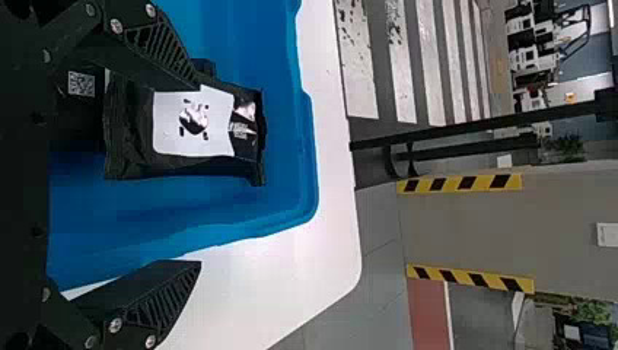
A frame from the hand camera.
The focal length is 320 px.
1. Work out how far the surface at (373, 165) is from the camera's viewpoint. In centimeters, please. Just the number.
210.7
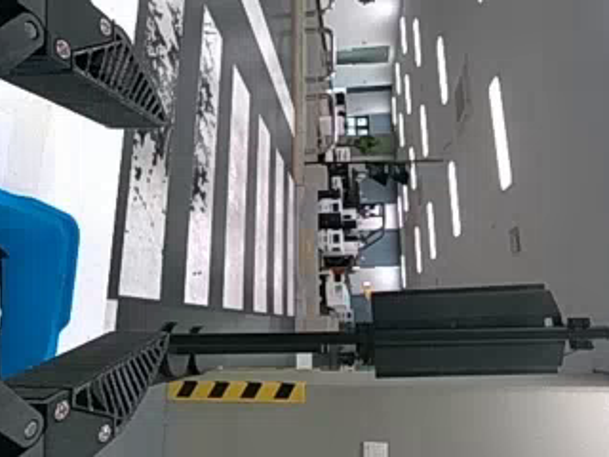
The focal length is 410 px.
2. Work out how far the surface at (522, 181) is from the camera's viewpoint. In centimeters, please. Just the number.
374.9
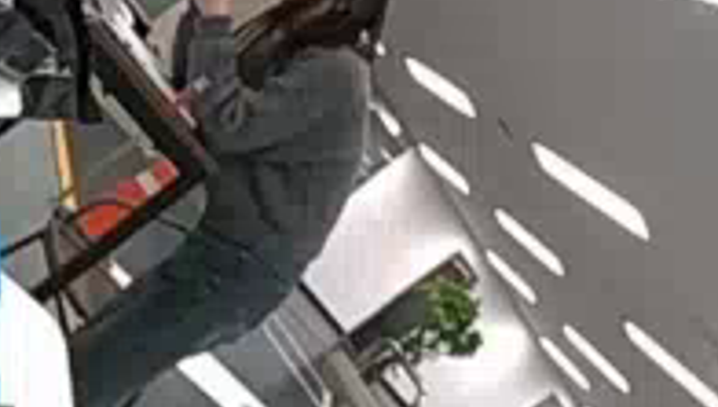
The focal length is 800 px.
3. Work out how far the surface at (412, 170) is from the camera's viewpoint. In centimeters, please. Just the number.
801.7
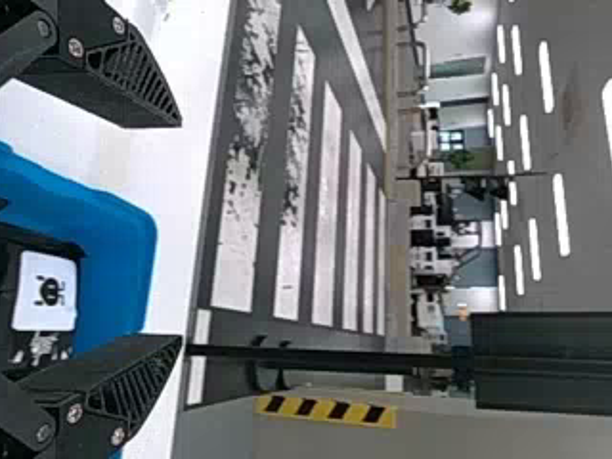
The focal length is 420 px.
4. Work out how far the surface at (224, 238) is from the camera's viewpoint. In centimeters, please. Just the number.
215.0
